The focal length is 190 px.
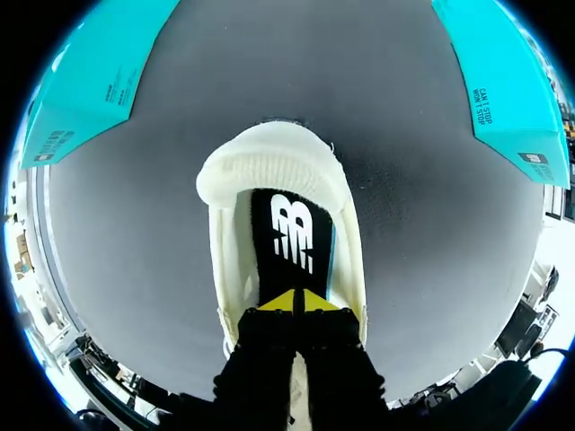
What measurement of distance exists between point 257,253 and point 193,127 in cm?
13.2

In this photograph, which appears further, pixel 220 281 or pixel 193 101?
pixel 193 101

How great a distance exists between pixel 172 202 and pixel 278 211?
0.386 feet

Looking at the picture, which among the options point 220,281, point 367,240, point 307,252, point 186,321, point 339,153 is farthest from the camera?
point 186,321

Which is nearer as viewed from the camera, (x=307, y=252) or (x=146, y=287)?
(x=307, y=252)

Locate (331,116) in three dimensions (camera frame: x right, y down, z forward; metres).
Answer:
(0.028, -0.091, 0.145)

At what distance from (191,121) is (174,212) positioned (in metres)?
0.091

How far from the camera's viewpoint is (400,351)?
0.740 feet

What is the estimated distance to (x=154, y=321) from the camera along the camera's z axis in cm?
19.6

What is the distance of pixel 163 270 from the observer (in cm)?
17.4

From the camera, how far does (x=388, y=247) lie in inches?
6.95

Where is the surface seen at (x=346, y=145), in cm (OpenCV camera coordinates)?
(4.0, -6.6, 15.1)

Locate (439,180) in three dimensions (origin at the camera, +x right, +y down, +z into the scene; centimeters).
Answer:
(15.2, -4.5, 16.1)

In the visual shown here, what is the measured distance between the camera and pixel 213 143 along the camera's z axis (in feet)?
0.479

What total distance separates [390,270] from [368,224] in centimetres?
6.2

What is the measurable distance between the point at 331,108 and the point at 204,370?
1.388 feet

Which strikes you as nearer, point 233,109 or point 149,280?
point 233,109

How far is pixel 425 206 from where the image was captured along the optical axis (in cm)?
16.8

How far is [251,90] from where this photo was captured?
136 mm

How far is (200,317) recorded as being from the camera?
7.52 inches

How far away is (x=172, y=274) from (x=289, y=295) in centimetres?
16.4

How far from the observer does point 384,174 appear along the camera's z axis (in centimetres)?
15.9

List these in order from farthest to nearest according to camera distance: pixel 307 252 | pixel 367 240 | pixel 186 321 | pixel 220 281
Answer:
1. pixel 186 321
2. pixel 367 240
3. pixel 307 252
4. pixel 220 281
